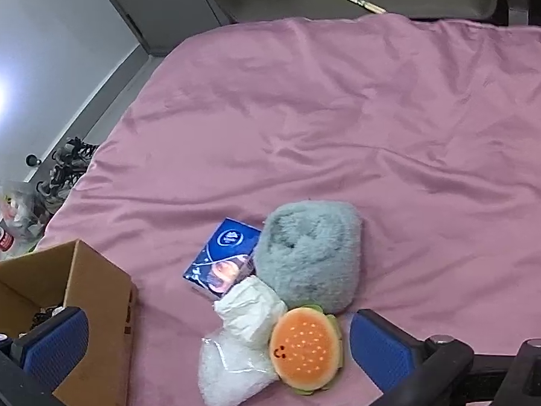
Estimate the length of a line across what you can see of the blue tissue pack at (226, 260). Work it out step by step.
True size ~ 7.2 cm
Edge pixels: (205, 290), (252, 226)
Size in the image = sqrt((252 - 205)**2 + (290 - 226)**2) = 79 px
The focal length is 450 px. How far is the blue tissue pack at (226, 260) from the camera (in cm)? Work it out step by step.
Distance = focal length * true size / size in the image = 450 * 7.2 / 79 = 41.0 cm
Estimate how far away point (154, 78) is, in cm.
67.6
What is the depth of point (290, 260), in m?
0.312
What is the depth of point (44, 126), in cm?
150.8
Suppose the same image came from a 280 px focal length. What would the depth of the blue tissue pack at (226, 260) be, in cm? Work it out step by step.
Distance = focal length * true size / size in the image = 280 * 7.2 / 79 = 25.5 cm
